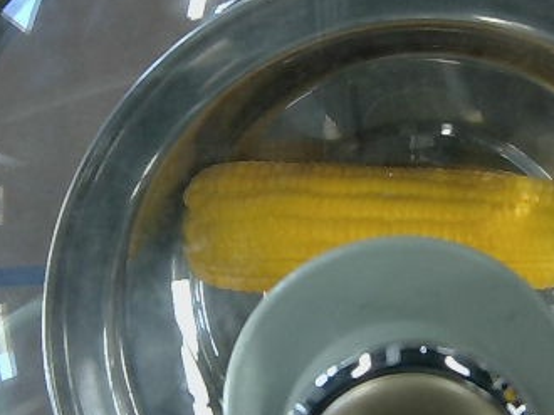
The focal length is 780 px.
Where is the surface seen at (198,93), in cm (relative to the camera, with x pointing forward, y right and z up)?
(22.6, -2.2, 3.3)

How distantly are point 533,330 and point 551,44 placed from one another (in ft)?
0.323

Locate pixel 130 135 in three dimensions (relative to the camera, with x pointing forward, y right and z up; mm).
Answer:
(224, -41, 21)

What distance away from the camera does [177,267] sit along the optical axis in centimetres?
26.6

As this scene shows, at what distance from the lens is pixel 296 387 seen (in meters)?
0.146

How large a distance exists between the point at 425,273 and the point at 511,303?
0.056 feet

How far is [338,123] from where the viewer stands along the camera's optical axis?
0.263m

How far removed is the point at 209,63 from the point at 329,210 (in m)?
0.075

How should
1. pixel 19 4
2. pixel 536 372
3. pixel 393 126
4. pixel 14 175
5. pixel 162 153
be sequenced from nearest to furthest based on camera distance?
pixel 536 372, pixel 19 4, pixel 14 175, pixel 162 153, pixel 393 126

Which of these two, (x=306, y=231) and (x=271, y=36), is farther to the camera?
(x=306, y=231)

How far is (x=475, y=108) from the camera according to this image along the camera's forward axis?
253 mm

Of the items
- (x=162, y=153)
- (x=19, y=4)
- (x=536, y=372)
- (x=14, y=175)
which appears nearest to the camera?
(x=536, y=372)

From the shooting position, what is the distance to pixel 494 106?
0.821 ft

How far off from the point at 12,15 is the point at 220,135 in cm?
7.8

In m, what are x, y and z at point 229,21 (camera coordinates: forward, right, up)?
(0.213, -0.013, 0.051)

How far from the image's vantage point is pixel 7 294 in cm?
21.8

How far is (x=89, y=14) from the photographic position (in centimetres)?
19.9

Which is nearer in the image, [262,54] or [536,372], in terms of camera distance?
[536,372]

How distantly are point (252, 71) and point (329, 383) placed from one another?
12.1 centimetres

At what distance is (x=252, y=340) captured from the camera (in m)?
0.152

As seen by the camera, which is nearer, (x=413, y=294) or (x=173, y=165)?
(x=413, y=294)

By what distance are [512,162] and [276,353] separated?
0.155 meters

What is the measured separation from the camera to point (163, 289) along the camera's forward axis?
0.848 feet
